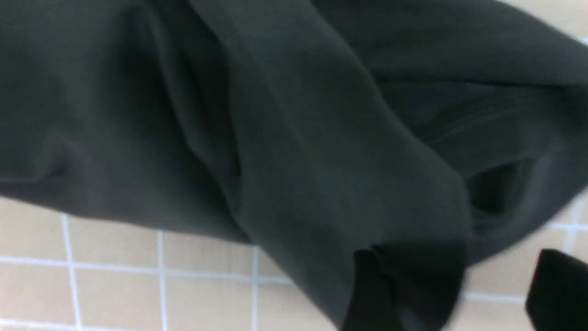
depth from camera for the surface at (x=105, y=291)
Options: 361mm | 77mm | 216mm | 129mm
216mm
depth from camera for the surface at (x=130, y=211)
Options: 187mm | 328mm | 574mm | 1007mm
187mm
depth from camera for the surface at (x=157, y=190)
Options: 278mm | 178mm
178mm
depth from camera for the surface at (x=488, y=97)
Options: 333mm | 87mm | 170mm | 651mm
170mm
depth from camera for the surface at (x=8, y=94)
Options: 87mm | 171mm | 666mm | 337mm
171mm
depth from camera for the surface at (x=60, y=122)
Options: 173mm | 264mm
173mm
